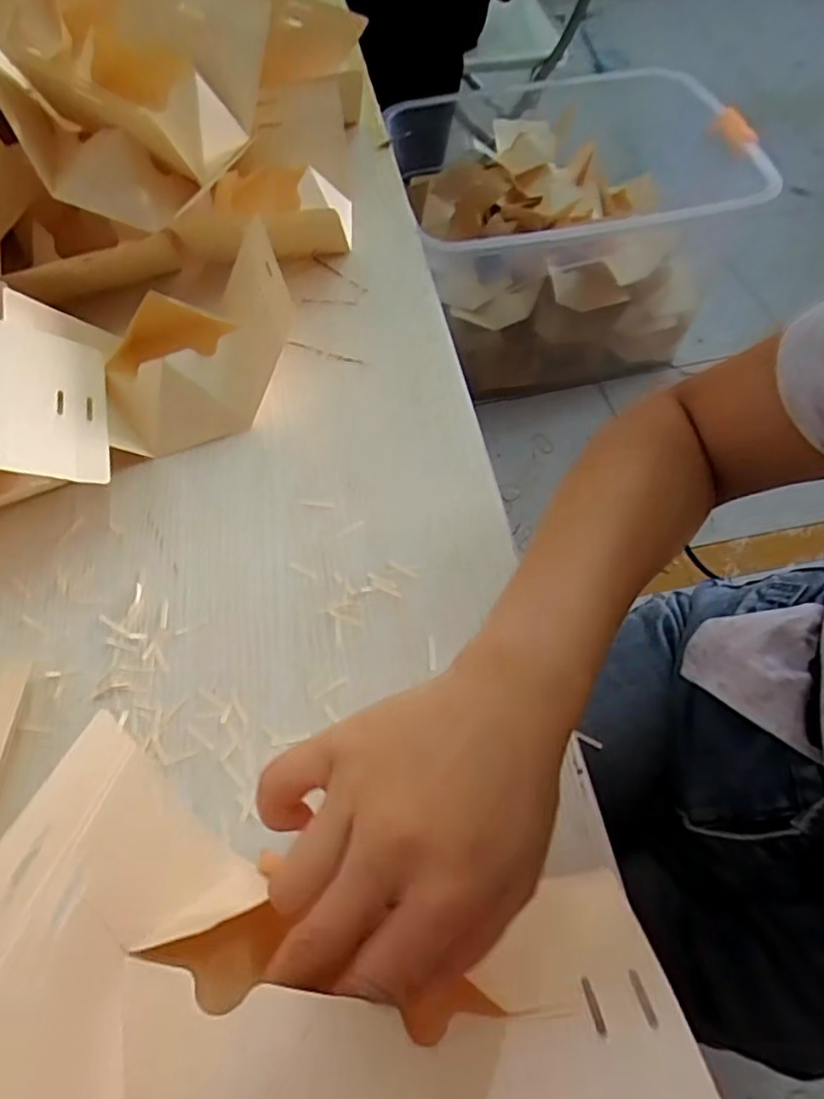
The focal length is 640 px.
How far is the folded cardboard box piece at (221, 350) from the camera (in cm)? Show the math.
Edge pixels: (253, 223), (153, 458)
Actual size ≈ 18.3 cm
Size in the image = √((253 - 153)² + (458 - 223)²) = 255 px
Depth = focal length × actual size / size in the image = 640 × 18.3 / 255 = 45.9 cm
